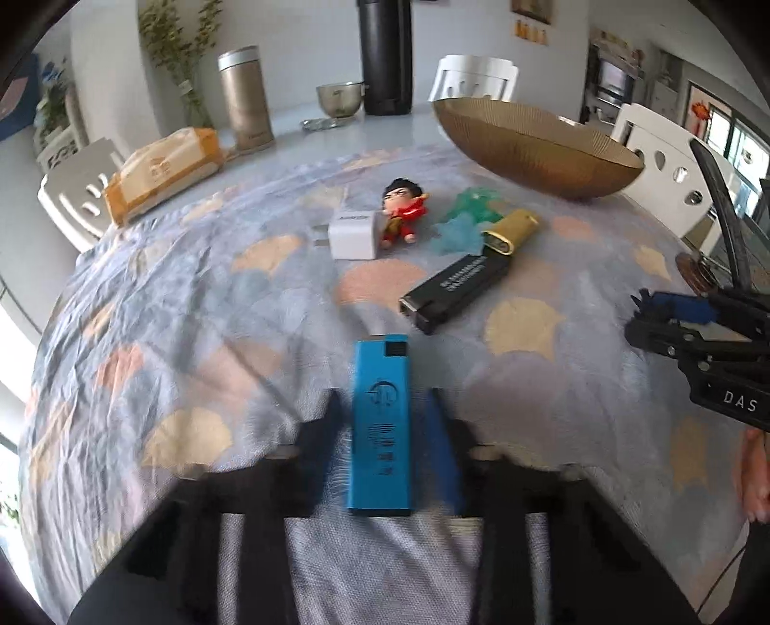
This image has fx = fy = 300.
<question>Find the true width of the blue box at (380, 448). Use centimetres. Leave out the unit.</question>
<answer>2.2</answer>
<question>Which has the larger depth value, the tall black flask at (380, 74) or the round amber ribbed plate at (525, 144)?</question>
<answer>tall black flask</answer>
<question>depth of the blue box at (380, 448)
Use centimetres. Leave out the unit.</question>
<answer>10.3</answer>
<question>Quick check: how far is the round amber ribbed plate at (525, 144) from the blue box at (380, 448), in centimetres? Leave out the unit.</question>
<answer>24.1</answer>
